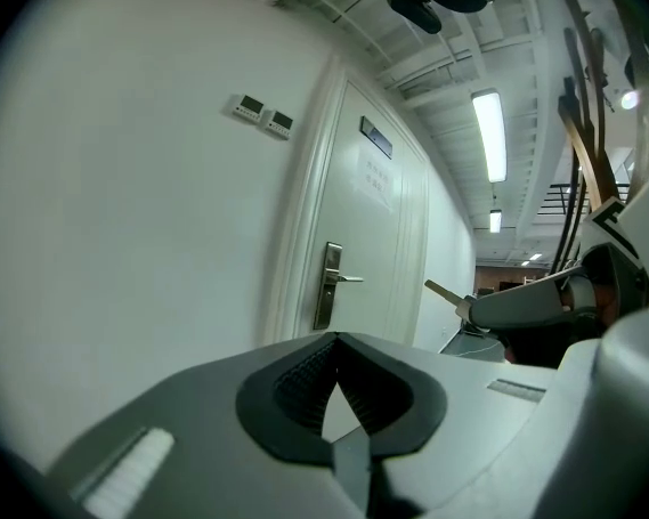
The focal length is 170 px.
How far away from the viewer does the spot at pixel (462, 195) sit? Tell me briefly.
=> 223 cm from the camera.
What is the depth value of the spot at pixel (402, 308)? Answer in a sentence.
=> The camera is 103 cm from the spot at pixel (402, 308).
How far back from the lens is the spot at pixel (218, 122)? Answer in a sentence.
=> I'd estimate 35 cm.
